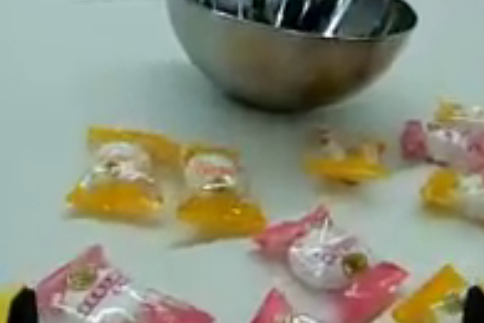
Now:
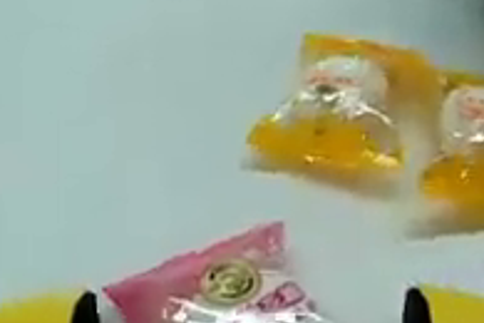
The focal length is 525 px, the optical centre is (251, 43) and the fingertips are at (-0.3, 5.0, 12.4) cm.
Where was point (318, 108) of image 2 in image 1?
[109, 176]
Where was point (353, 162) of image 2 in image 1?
[135, 207]
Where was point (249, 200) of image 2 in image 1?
[69, 235]
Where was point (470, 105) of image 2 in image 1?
[202, 166]
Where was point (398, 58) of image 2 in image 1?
[154, 140]
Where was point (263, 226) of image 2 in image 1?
[90, 247]
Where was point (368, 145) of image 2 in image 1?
[143, 196]
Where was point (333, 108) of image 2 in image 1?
[118, 175]
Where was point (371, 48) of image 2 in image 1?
[135, 135]
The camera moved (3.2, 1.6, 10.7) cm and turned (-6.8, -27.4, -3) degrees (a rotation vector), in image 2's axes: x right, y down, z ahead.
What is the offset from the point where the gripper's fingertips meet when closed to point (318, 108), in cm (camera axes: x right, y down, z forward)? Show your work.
Match in image 1: (109, 176)
Lens distortion: too large to triangulate
Depth ≈ 17.8 cm
Right of the camera = (x - centre x) * depth / focal length = (318 - 251) * 17.8 / 525 = 2.3 cm
Down from the camera = (y - centre y) * depth / focal length = (108 - 43) * 17.8 / 525 = 2.2 cm
From the fingertips = (right, down, depth) - fingertips = (2.3, 2.2, 17.8) - (-0.3, 5.0, 12.4) = (2.6, -2.8, 5.4) cm
Would closing now pinch that exact spot? no
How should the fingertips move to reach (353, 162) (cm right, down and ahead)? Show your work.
Match in image 1: (135, 207)
Lens distortion: too large to triangulate
Depth ≈ 16.7 cm
Right of the camera ≈ 3.4 cm
Down from the camera ≈ 3.9 cm
From the fingertips = (right, down, depth) - fingertips = (3.4, 3.9, 16.7) - (-0.3, 5.0, 12.4) = (3.7, -1.1, 4.3) cm
Would closing now pinch that exact spot? no
